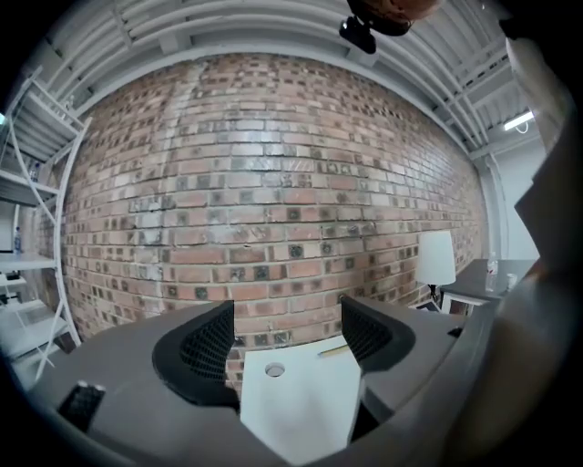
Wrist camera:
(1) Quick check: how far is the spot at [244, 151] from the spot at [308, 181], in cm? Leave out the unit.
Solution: 25.2
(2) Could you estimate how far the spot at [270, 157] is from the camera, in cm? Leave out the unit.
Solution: 44.8
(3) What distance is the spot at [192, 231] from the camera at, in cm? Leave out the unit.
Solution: 38.2
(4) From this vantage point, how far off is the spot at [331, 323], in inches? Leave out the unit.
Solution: 18.0
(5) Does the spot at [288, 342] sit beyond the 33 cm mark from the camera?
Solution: yep
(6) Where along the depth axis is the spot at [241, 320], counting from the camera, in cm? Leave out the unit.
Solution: 39.4
